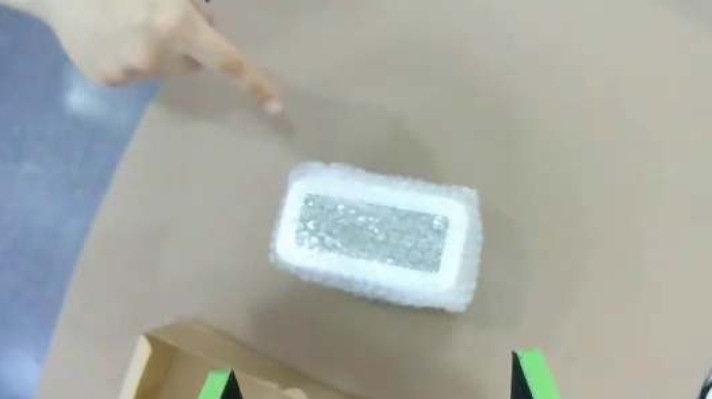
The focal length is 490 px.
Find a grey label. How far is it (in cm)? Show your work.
Location: (375, 229)
Edges: (298, 220), (442, 245)
Size in the image = √((442 − 298)² + (245 − 220)²) = 146 px
Real size ≈ 10.6 cm
Depth = focal length × real size ÷ size in the image = 490 × 10.6 ÷ 146 = 35.6 cm
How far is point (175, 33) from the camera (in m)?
0.244
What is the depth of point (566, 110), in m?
0.405
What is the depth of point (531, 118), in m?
0.407
